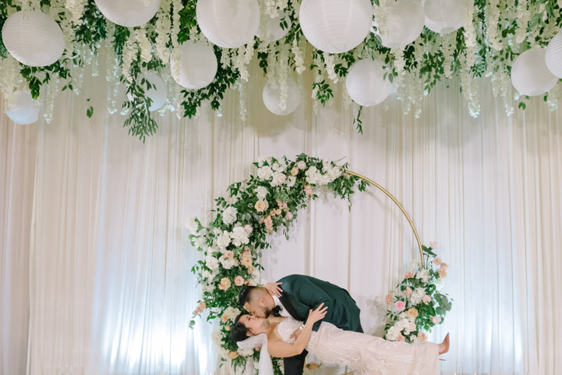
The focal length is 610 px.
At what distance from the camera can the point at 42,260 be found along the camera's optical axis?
5.26 metres

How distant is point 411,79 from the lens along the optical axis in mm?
4331

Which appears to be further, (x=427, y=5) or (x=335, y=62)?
(x=335, y=62)

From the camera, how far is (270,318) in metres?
4.23

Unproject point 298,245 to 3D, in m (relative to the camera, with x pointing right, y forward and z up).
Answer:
(0.16, 5.29, -0.51)

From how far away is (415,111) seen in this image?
17.7 ft

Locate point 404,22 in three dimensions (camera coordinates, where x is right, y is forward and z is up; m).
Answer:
(0.61, 3.00, 0.82)

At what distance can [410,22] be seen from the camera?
9.86ft

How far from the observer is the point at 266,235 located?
527 cm

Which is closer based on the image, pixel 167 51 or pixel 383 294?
pixel 167 51

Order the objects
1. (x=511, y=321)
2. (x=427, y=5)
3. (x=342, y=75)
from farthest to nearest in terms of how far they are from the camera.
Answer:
(x=511, y=321) → (x=342, y=75) → (x=427, y=5)

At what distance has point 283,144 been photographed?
5429mm

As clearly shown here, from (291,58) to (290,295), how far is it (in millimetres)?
1902

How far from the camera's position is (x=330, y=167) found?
512 centimetres

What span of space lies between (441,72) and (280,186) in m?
1.59

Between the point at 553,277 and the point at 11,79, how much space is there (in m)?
4.35

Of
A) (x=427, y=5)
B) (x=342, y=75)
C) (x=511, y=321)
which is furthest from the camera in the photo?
(x=511, y=321)

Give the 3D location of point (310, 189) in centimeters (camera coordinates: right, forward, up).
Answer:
(25, 511, -1)

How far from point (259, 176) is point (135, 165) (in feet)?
3.70

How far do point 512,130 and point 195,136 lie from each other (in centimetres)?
281

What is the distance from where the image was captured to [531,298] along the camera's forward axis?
500cm

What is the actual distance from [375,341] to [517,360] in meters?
1.88

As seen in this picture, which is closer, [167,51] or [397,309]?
[167,51]
